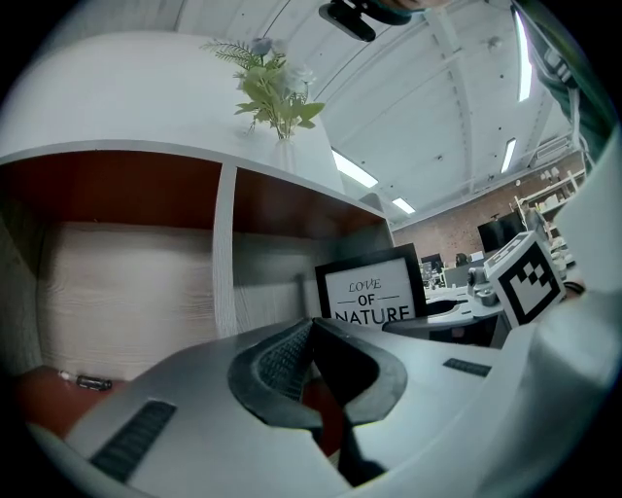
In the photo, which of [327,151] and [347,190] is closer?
[327,151]

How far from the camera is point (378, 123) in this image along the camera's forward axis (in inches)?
75.37

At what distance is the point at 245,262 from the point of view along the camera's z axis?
275 millimetres

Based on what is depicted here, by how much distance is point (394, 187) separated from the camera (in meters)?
3.811

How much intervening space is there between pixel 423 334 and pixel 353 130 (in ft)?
9.567

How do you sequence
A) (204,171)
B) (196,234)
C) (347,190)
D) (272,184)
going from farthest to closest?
(347,190) > (196,234) > (272,184) > (204,171)

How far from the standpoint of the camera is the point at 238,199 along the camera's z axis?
0.190 meters

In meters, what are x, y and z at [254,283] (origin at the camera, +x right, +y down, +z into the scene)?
(-0.114, 0.072, 0.273)

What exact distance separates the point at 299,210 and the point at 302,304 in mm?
214

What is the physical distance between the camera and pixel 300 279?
34.0 cm

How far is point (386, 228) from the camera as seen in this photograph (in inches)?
13.40

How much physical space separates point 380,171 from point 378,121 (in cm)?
143.8

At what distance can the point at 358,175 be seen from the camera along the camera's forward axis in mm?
2439

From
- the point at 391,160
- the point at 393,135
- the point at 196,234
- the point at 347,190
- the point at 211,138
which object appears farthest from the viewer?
the point at 347,190

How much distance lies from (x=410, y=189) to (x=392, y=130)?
2465 millimetres

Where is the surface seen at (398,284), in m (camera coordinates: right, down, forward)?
(0.159, 0.069, 0.242)

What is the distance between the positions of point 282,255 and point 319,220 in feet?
0.376

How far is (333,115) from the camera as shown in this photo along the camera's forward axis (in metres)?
1.773

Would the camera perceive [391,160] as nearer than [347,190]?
Yes

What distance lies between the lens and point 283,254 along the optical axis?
1.080ft

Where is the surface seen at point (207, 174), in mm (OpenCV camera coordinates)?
(-117, -81, 134)

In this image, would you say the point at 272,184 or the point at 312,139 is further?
the point at 312,139

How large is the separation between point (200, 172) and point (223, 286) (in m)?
0.127
